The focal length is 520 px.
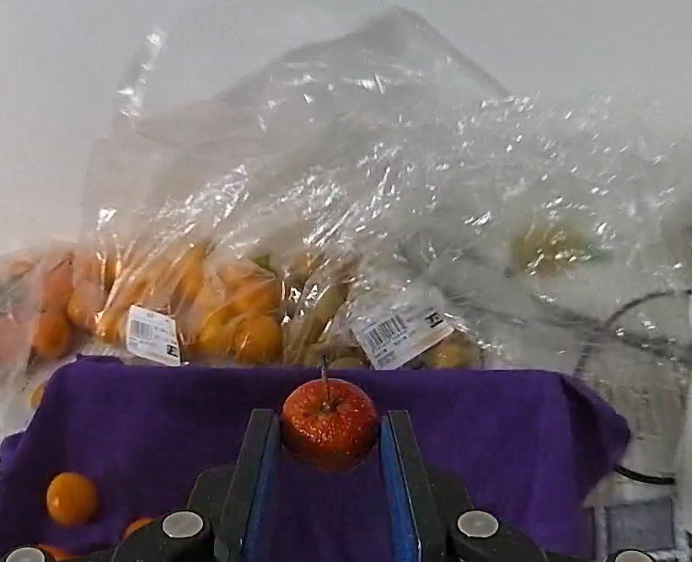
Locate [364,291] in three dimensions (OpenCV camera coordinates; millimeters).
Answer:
(11, 6, 304)

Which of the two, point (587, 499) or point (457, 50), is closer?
point (587, 499)

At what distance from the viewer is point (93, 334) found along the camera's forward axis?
0.391 metres

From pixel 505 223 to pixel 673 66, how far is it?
0.155 metres

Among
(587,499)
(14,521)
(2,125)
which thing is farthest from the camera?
(2,125)

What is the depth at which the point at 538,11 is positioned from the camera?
255 millimetres

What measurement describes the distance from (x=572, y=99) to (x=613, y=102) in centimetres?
2.9

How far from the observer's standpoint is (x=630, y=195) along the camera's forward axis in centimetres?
27.8

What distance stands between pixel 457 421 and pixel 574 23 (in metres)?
0.236

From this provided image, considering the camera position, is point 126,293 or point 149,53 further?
point 126,293

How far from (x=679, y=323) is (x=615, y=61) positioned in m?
0.164

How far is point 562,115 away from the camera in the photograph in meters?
0.269

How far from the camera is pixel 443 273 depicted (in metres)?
0.298

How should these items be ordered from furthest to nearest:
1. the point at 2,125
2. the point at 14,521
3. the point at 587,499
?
the point at 2,125 → the point at 14,521 → the point at 587,499

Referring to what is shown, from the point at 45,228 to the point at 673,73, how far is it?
52.6 cm

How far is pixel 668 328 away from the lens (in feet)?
0.899

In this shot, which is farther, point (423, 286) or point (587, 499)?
point (423, 286)

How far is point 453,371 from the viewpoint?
0.265 metres

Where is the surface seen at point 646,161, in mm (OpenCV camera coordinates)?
(181, -73, 270)

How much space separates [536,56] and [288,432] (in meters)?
0.263

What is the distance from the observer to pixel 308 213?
0.335m

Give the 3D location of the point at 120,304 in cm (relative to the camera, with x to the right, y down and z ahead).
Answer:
(-17.2, 1.8, 37.3)

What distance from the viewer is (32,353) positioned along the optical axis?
1.198ft
